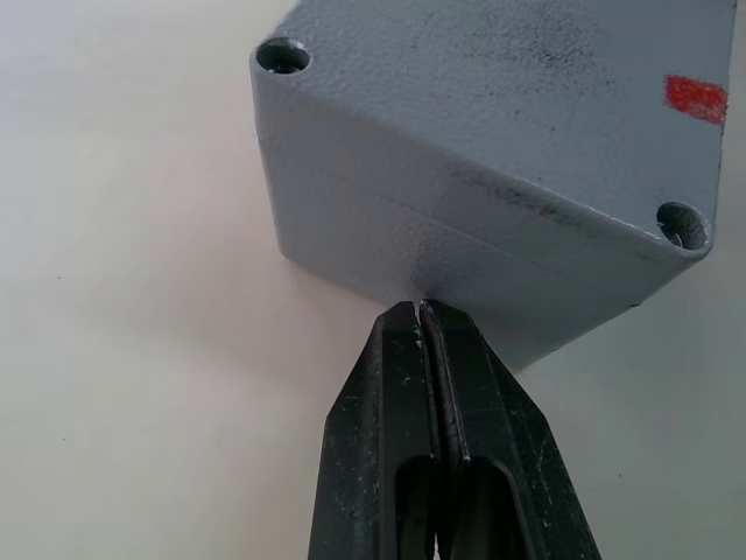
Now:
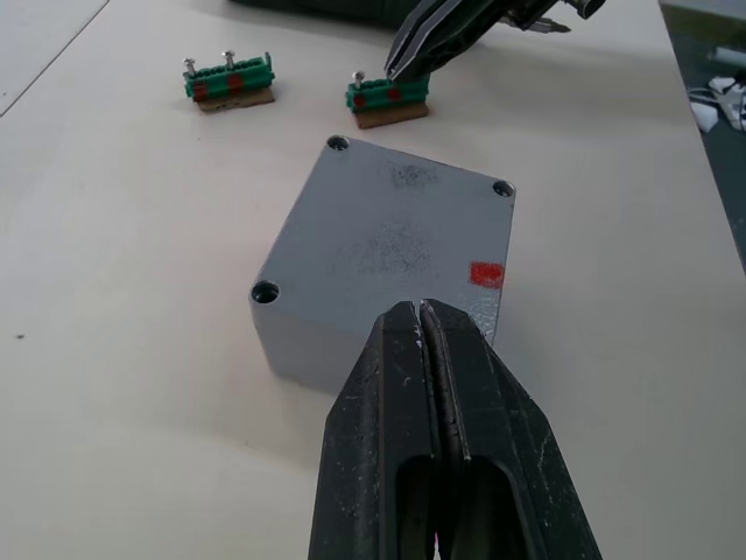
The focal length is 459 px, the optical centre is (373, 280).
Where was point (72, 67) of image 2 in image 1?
out of view
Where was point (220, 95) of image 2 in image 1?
out of view
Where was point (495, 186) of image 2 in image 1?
out of view
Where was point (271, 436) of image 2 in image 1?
[282, 356]
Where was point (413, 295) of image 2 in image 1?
[573, 110]
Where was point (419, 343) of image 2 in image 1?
on the gripper
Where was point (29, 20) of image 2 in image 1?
out of view
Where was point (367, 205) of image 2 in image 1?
out of view
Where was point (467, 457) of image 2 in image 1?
on the gripper
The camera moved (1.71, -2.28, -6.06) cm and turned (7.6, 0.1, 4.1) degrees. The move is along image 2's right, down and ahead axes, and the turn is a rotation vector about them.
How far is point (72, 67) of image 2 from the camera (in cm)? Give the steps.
Match in image 1: out of view, so can't triangulate
Depth by eye ~ 25.7 cm
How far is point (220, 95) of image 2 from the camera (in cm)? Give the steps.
Match in image 1: out of view, so can't triangulate
Depth by eye ~ 24.5 cm
